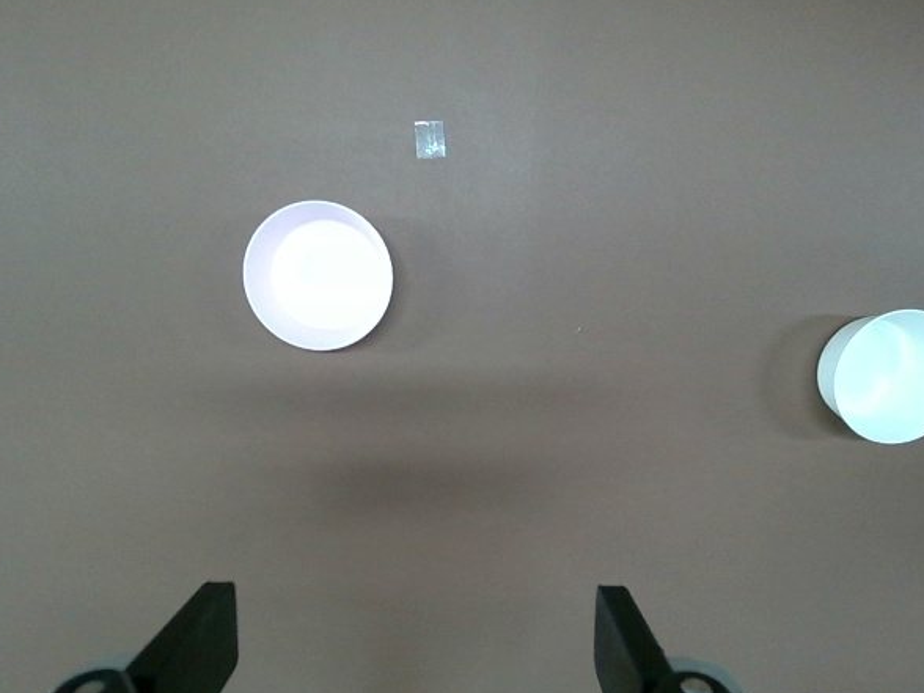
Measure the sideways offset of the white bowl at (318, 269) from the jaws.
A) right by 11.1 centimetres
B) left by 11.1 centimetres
B
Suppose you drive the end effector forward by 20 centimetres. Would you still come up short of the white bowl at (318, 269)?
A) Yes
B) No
A
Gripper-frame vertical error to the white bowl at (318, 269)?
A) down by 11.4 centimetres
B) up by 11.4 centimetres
B
